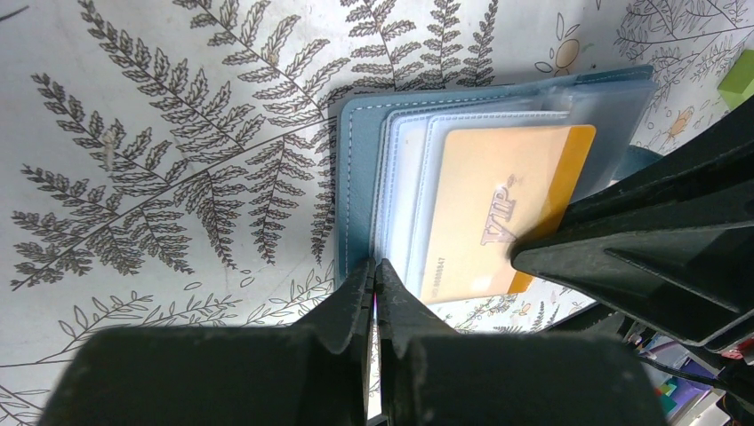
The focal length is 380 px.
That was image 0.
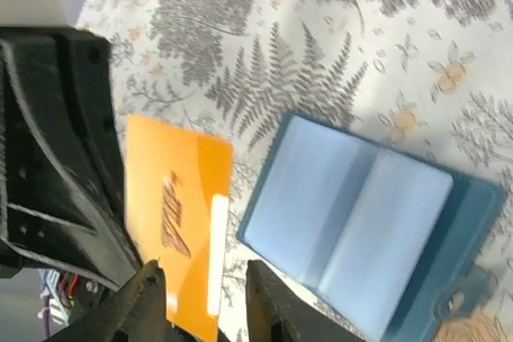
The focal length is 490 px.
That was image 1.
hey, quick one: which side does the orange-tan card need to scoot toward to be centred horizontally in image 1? right
